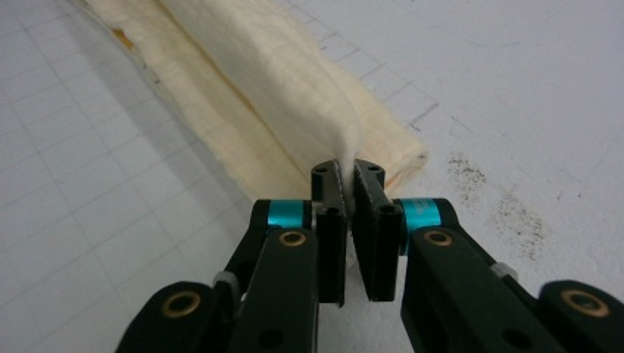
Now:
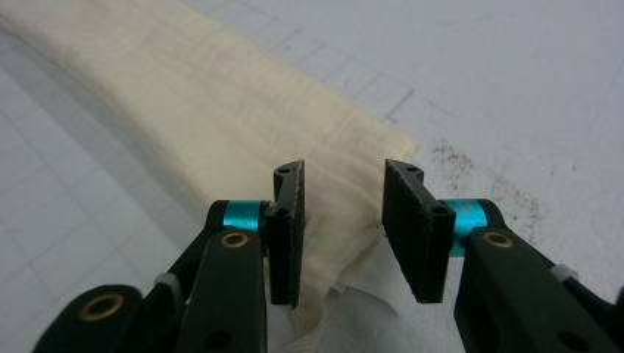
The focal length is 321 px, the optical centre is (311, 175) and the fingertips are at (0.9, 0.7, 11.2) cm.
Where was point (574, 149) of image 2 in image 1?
[582, 178]
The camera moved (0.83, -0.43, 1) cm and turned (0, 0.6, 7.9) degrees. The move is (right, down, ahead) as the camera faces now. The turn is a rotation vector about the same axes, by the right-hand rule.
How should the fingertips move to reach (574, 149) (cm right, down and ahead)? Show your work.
Match in image 1: (582, 178)
Lens distortion: small
Corrected for the turn = (582, 178) rotated by (0, -0.6, -7.9) degrees = (574, 141)
Parallax in y = 141 − 149 = -8 px, too small to triangulate
Estimated depth ≈ 14.0 cm
Right of the camera = (x − centre x) × depth / focal length = (574 − 311) × 14.0 / 321 = 11.5 cm
Down from the camera = (y − centre y) × depth / focal length = (149 − 175) × 14.0 / 321 = -1.1 cm
From the fingertips = (right, down, depth) − fingertips = (11.5, -1.1, 14.0) − (0.9, 0.7, 11.2) = (10.6, -1.8, 2.8) cm
Between the fingers? no
